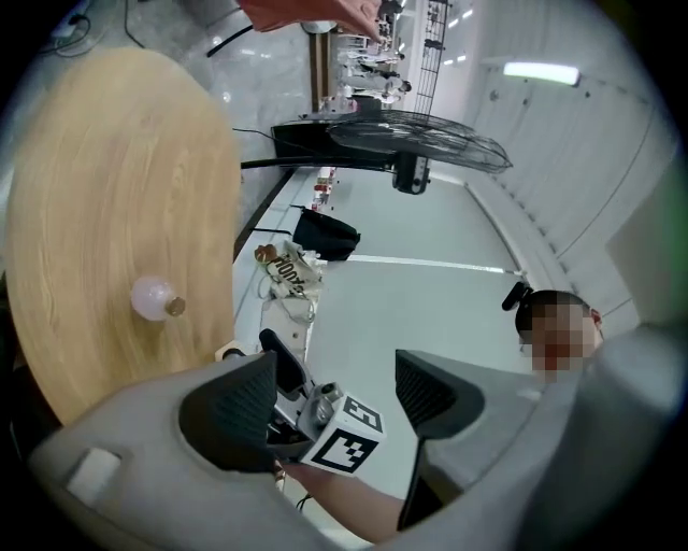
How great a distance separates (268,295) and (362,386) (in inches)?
28.45

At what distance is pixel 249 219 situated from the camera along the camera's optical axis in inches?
46.48

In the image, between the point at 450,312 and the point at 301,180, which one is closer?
the point at 450,312

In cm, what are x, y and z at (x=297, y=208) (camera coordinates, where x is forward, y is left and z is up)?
(125.8, 37.1, 53.0)

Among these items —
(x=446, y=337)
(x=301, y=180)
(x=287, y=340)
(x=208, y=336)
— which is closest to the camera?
(x=208, y=336)

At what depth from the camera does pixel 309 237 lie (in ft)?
3.803

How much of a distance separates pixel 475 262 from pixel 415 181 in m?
1.189

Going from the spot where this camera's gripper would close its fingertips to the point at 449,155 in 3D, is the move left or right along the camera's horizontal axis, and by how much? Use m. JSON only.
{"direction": "right", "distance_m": 0.424}

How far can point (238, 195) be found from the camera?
1.375ft

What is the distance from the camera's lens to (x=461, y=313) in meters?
1.014

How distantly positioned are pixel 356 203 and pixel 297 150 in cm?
82.8

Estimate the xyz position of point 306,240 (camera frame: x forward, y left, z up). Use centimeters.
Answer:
(114.2, 25.6, 23.2)

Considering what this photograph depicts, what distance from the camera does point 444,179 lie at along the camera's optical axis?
2.247 meters

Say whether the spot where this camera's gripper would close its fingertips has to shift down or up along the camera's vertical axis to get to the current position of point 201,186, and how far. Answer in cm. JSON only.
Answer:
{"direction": "up", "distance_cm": 25.5}

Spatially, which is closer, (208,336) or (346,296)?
(208,336)

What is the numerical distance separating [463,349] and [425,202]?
166.3 centimetres

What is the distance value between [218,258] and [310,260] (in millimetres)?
777

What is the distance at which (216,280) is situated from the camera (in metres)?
0.388

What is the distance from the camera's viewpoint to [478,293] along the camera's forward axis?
1.104m

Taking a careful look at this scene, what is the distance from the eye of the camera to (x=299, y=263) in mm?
910

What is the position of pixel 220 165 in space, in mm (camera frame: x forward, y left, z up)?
(319, 318, 282)

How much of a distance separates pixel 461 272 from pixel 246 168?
1.731 metres

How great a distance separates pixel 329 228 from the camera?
123.4 centimetres

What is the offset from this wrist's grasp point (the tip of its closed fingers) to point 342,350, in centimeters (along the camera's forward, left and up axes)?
(78.5, 0.8, -40.1)

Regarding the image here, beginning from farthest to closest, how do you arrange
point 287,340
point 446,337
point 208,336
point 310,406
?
point 446,337, point 287,340, point 208,336, point 310,406

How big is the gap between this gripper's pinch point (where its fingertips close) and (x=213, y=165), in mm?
496

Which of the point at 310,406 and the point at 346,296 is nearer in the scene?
the point at 310,406
